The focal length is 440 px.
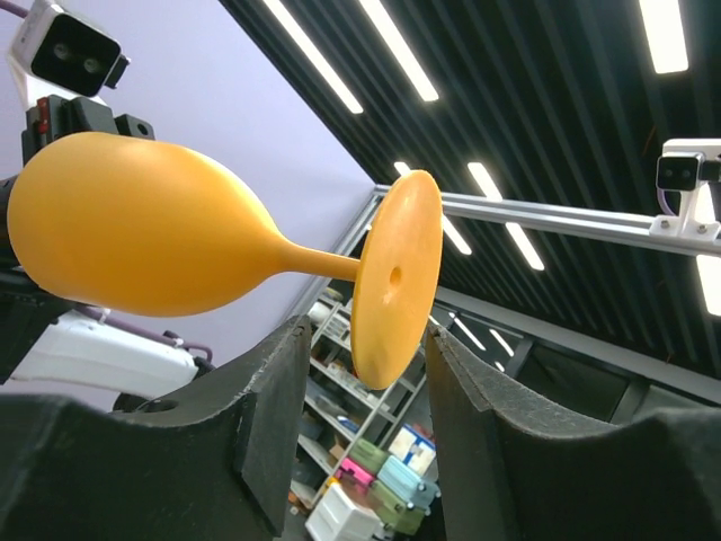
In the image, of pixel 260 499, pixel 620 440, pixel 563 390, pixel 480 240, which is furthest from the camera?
pixel 563 390

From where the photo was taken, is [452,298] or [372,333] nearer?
[372,333]

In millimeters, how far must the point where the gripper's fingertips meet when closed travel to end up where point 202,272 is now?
70

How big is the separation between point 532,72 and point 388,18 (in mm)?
752

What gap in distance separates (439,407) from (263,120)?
79.7cm

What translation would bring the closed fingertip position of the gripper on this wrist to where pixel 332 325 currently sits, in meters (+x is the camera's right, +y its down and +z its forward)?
(-0.420, 0.599, 5.241)

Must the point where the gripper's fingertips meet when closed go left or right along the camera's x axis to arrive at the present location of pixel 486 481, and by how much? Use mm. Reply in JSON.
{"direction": "right", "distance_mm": 20}

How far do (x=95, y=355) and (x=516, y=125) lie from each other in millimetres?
2387

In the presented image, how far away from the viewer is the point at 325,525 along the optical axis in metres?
3.52

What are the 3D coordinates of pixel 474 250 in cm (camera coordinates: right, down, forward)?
(98.4, -21.8, 403.6)

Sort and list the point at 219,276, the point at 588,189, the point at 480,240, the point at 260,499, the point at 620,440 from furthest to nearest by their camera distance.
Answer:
1. the point at 480,240
2. the point at 588,189
3. the point at 219,276
4. the point at 260,499
5. the point at 620,440

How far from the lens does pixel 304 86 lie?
3.25 m

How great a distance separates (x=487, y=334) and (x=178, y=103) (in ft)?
14.55

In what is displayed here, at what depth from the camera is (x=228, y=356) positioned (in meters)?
0.89

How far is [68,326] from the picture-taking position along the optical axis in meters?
0.34

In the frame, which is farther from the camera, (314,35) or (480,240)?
(480,240)

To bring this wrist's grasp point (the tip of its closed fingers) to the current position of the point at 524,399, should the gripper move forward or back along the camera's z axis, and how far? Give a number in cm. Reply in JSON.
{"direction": "back", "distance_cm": 6.6}

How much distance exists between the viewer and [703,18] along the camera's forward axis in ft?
4.70

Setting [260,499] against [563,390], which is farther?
[563,390]

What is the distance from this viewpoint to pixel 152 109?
0.70m

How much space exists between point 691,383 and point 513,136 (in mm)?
2699

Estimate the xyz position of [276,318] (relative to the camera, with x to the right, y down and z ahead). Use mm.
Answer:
(-193, 93, 935)

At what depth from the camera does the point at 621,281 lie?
3089mm

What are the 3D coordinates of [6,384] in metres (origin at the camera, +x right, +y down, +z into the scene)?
(-0.555, 0.169, 0.668)

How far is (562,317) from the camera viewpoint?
4.20 meters

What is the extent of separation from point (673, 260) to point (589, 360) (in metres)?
1.68

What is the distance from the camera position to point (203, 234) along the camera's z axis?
0.542 feet
